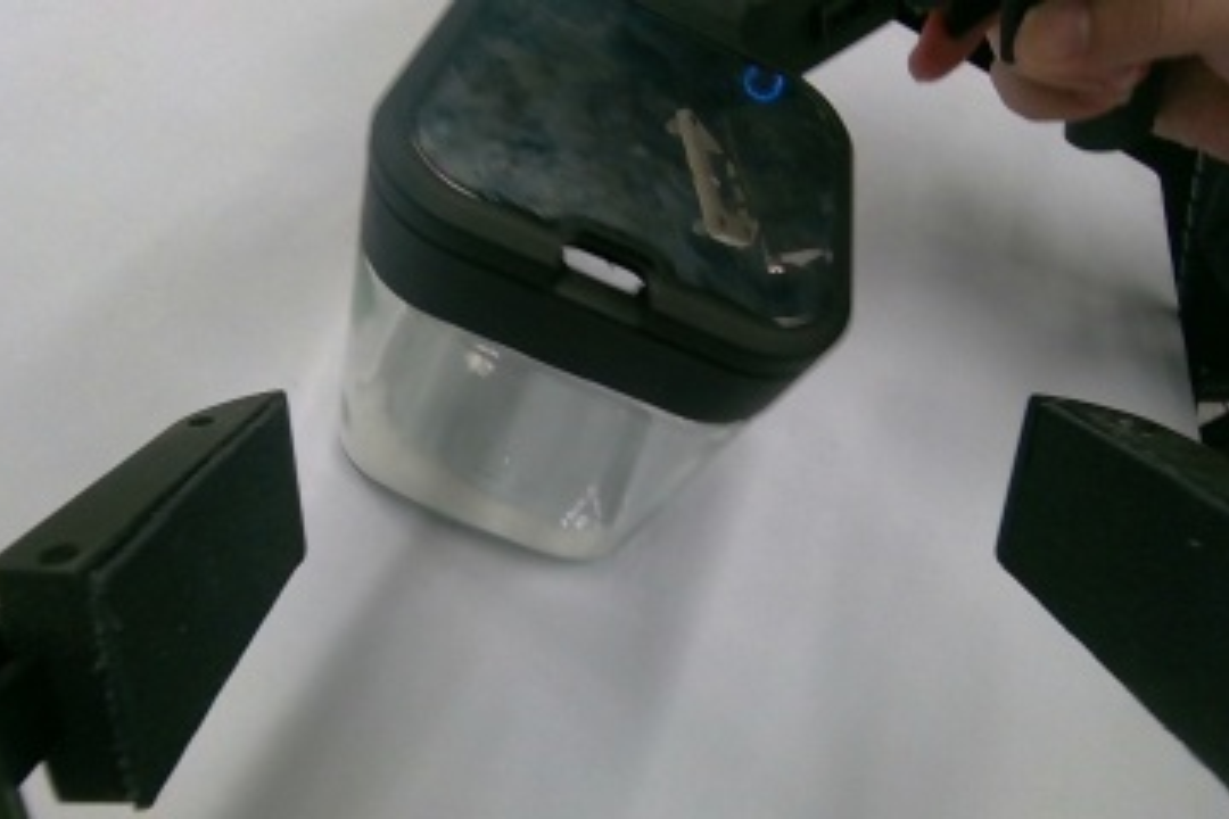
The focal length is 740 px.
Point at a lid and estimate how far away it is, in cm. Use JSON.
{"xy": [605, 213], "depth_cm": 10.4}
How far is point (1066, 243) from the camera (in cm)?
31.8
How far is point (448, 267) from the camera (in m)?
0.100
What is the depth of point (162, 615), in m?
0.066
